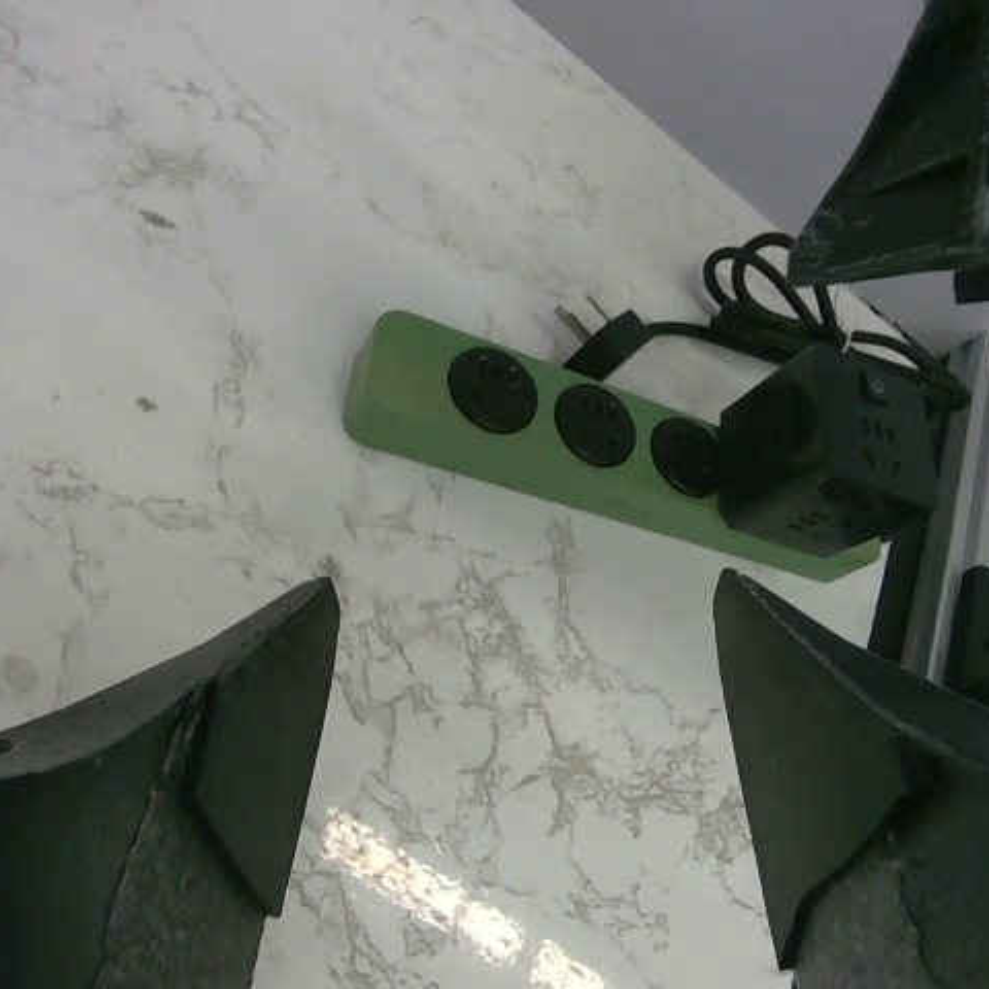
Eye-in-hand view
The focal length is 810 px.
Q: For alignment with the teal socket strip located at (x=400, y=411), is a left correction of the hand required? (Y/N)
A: Y
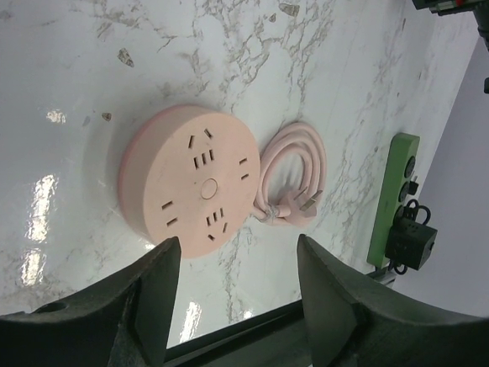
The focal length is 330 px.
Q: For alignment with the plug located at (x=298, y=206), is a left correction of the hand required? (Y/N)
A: N
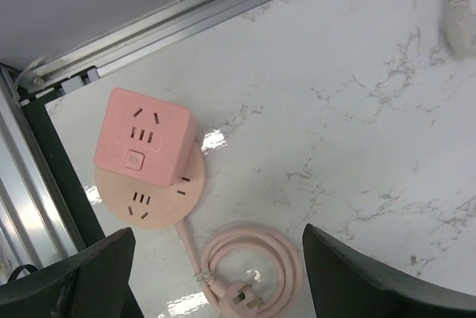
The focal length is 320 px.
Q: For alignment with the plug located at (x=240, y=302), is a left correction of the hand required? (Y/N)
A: N
